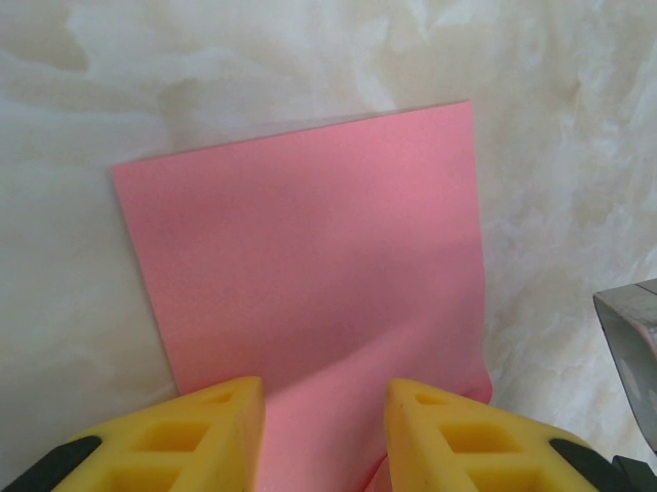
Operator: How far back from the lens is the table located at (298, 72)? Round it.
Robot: Approx. 9 cm.
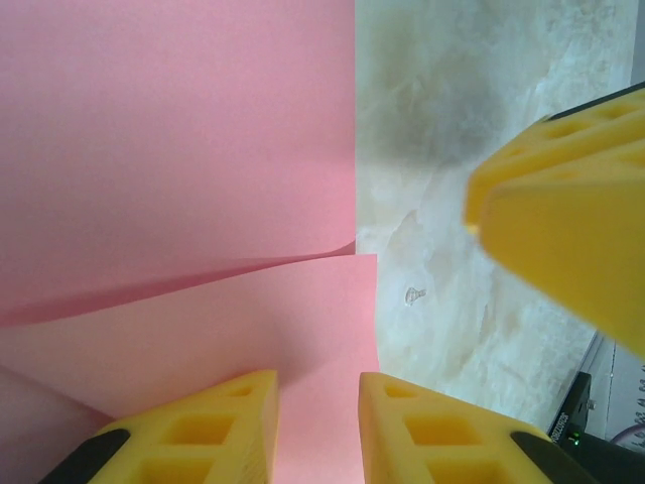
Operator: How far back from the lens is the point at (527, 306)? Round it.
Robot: Approx. 25 cm.
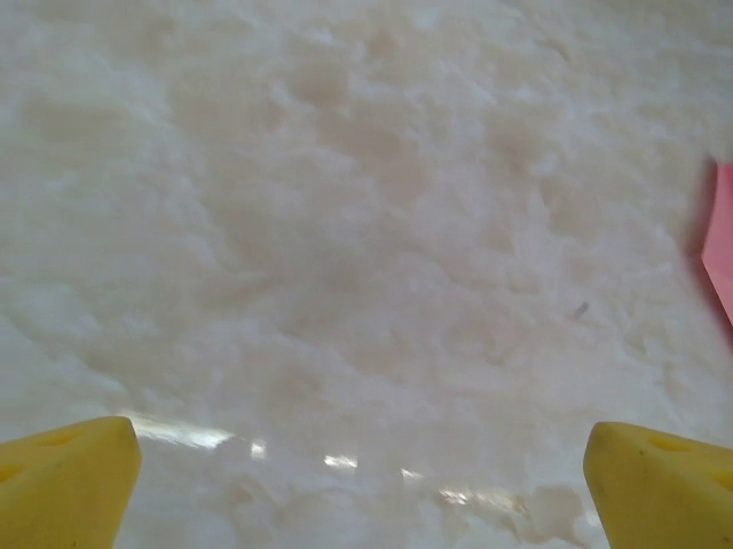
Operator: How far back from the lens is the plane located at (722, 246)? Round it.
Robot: Approx. 29 cm.
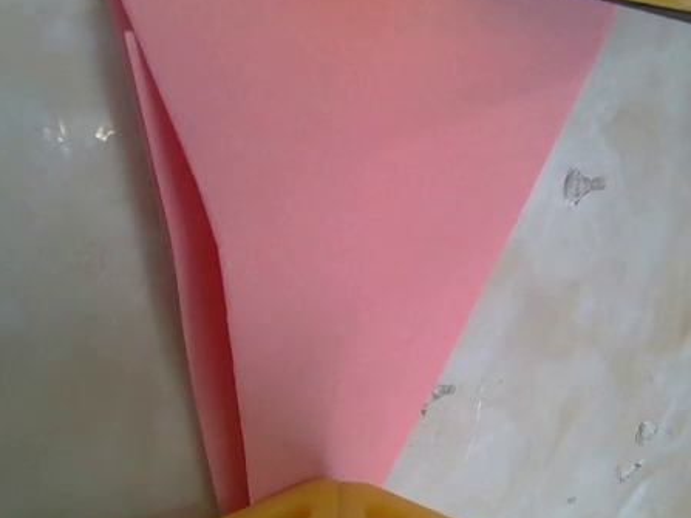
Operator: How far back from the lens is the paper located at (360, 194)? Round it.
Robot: Approx. 9 cm.
